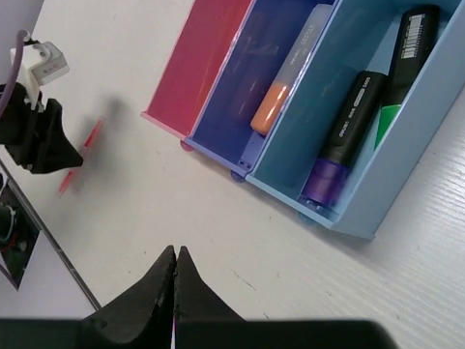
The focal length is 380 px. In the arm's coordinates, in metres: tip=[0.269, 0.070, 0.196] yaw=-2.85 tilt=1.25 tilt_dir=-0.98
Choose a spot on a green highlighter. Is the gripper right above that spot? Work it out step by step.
Green highlighter: pixel (419, 28)
Where the gripper would land: (348, 279)
Error right in the picture: about 0.073 m
Error up in the picture: about 0.167 m
Picture right, in the arm's axes = (cos(yaw), sin(yaw)) = (cos(-2.85), sin(-2.85)) = (-0.958, -0.287)
Picture up, in the arm's axes = (-sin(yaw), cos(yaw)) = (0.287, -0.958)
Move = error right * picture right + error up * picture up = 0.073 * (-0.958, -0.287) + 0.167 * (0.287, -0.958) = (-0.022, -0.181) m
New position = tip + move = (0.269, 0.070) + (-0.022, -0.181) = (0.247, -0.111) m
Length of the move = sqrt((-0.022)^2 + (-0.181)^2) = 0.182 m
Lined up (within 0.02 m)? 0.182 >= 0.02, so no
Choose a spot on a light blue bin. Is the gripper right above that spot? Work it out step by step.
Light blue bin: pixel (357, 42)
Where the gripper would land: (348, 279)
Error right in the picture: about 0.036 m
Error up in the picture: about 0.167 m
Picture right, in the arm's axes = (cos(yaw), sin(yaw)) = (cos(-2.85), sin(-2.85)) = (-0.958, -0.287)
Picture up, in the arm's axes = (-sin(yaw), cos(yaw)) = (0.287, -0.958)
Move = error right * picture right + error up * picture up = 0.036 * (-0.958, -0.287) + 0.167 * (0.287, -0.958) = (0.013, -0.170) m
New position = tip + move = (0.269, 0.070) + (0.013, -0.170) = (0.282, -0.100) m
Length of the move = sqrt(0.013^2 + (-0.170)^2) = 0.170 m
Lined up (within 0.02 m)? 0.170 >= 0.02, so no
